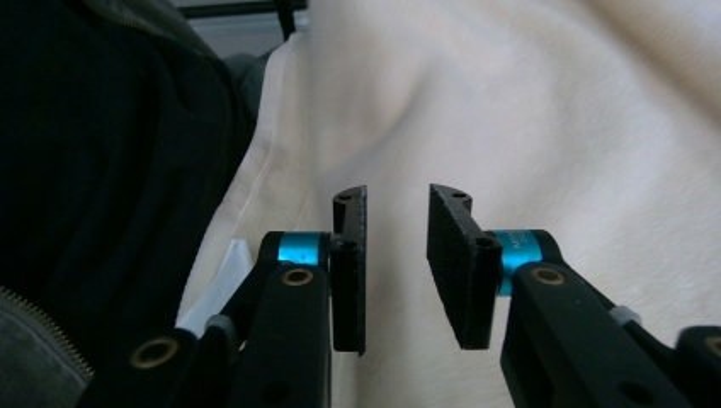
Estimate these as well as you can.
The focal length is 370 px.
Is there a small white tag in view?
yes

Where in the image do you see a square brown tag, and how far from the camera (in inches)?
not in the image

